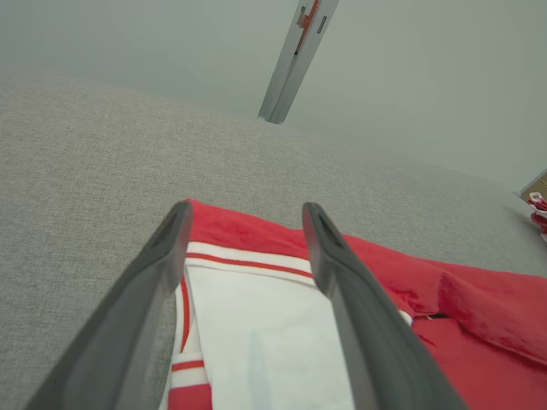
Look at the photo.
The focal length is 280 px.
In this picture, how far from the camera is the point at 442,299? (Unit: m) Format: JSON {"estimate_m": 0.24}
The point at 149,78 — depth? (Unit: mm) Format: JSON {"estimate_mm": 609}
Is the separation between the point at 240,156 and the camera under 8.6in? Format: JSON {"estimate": false}
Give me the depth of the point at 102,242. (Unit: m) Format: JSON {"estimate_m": 0.18}
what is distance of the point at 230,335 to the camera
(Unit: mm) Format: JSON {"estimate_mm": 162}
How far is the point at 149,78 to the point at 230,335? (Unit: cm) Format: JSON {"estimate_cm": 64}
